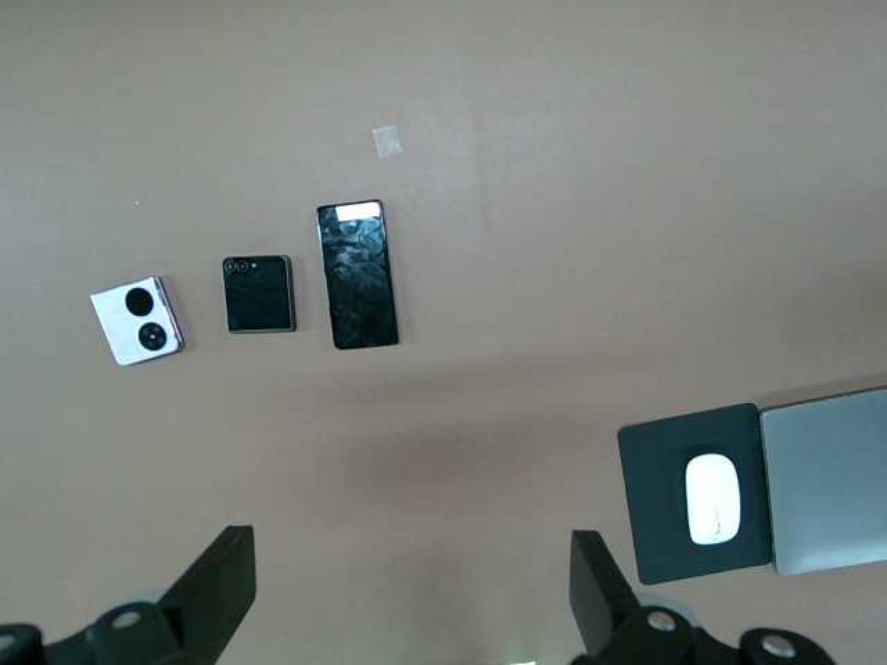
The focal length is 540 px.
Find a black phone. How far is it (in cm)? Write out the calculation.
Location: (259, 304)
Opposite edges: (256, 257), (262, 332)
Apparent size = √((262 - 256)² + (332 - 257)²) = 75 px
Real size ≈ 8.1 cm
Depth = focal length · real size / apparent size = 540 · 8.1 / 75 = 58.3 cm
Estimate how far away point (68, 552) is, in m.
0.65
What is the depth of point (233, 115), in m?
0.56
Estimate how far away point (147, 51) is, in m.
0.55
